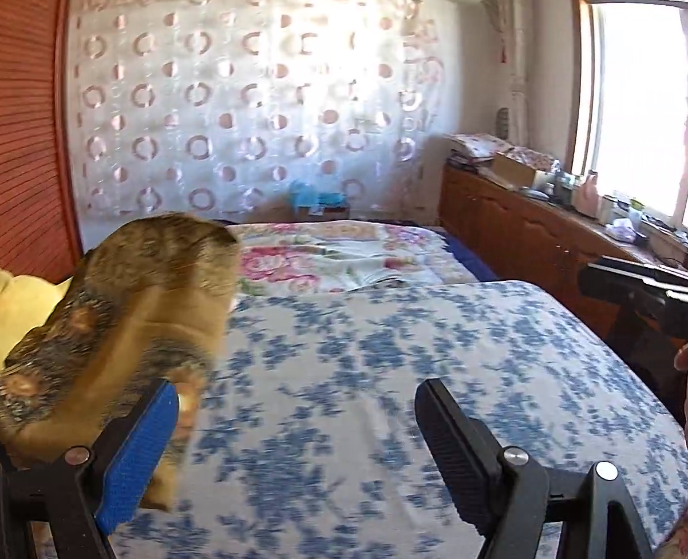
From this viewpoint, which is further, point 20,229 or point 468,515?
point 20,229

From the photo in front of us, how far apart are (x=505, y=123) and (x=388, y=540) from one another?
2.302 meters

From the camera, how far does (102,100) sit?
137.1 cm

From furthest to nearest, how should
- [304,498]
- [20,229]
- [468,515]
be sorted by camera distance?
[20,229]
[304,498]
[468,515]

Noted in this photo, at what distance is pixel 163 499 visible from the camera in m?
0.168

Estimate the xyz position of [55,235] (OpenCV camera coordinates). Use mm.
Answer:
(-840, -143, 779)

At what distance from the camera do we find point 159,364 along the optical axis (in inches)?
9.09

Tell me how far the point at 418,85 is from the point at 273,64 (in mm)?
835

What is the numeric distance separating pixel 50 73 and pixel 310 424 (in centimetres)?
113.6

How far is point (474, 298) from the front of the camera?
1.542 ft

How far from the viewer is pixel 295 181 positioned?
6.286ft

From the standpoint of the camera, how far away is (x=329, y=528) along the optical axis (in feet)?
0.600

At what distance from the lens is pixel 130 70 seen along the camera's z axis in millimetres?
1353

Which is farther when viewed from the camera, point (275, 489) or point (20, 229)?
point (20, 229)

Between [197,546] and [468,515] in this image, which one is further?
[197,546]

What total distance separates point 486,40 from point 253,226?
194.6 centimetres

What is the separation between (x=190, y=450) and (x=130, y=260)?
193 millimetres

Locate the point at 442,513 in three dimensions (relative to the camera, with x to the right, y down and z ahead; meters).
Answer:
(0.073, 0.158, 0.198)

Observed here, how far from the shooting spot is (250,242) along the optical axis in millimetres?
1210

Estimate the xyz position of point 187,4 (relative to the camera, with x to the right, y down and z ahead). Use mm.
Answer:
(-741, -1449, 1283)

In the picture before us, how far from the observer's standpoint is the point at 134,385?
0.684 ft

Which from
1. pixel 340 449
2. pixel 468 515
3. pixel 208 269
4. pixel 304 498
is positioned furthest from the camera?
pixel 208 269

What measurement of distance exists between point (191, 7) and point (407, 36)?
1.202m
